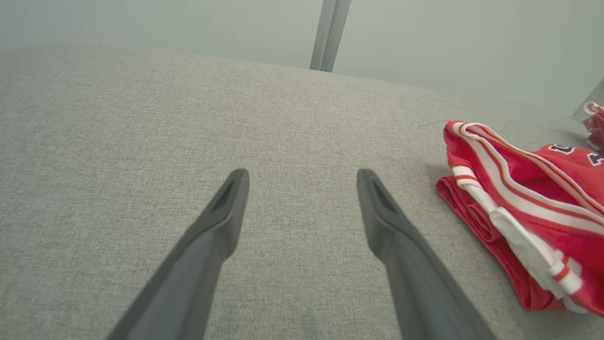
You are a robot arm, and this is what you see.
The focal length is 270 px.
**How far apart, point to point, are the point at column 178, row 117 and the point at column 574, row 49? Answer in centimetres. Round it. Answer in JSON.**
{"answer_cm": 116}

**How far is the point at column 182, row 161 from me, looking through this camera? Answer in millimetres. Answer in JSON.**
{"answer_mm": 217}

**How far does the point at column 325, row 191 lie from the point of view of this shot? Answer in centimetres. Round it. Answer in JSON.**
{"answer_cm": 22}

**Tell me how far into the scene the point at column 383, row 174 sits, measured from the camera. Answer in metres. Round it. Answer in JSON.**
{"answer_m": 0.25}

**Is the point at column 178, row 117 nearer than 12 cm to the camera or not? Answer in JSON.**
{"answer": false}

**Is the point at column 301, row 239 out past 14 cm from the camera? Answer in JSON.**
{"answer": true}

